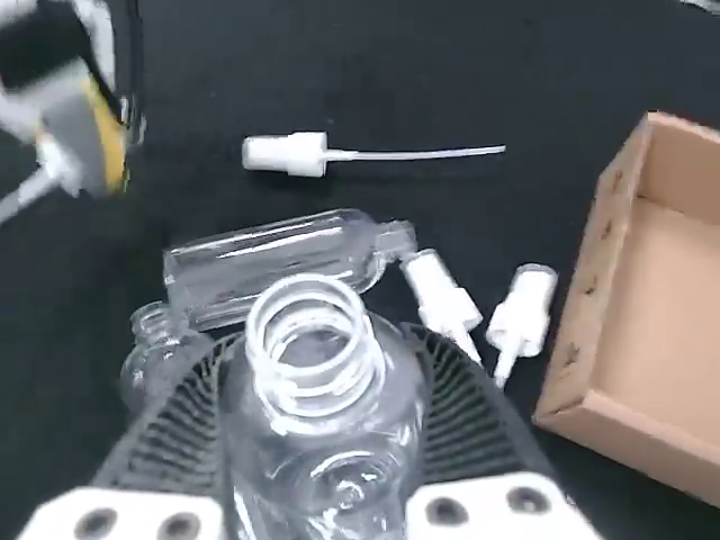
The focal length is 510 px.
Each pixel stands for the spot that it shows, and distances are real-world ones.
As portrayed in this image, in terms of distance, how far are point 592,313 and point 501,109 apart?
0.466 feet

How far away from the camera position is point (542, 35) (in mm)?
325

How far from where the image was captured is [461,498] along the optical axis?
78 millimetres

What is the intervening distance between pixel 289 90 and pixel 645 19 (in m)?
0.241

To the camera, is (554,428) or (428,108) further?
(428,108)

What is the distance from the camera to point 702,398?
23.5 centimetres

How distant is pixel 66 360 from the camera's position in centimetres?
23.8

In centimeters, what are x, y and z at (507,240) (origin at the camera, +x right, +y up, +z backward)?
(8.1, 1.2, -26.4)

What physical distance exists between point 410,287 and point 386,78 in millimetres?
135

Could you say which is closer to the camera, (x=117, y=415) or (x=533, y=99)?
(x=117, y=415)

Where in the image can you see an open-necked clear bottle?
(321, 423)

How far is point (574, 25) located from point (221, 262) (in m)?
0.272

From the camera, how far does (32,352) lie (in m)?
0.239

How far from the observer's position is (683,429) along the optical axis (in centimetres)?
22.8

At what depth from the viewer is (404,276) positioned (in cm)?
25.5

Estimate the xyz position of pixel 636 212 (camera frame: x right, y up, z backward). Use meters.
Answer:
(0.152, 0.028, -0.275)

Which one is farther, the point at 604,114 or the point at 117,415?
the point at 604,114

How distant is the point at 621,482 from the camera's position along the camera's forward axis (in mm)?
217
